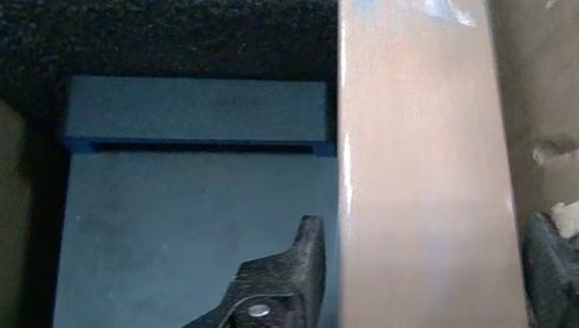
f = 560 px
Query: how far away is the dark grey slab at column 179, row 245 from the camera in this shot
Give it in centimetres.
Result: 35.2cm.
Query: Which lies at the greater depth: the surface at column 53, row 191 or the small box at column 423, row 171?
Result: The surface at column 53, row 191.
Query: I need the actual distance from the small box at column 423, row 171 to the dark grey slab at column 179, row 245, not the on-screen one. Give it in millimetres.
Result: 234mm.
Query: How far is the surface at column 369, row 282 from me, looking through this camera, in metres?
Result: 0.133m.
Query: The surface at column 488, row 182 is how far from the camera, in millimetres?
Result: 145mm.
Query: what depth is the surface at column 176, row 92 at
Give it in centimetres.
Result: 35.4cm.
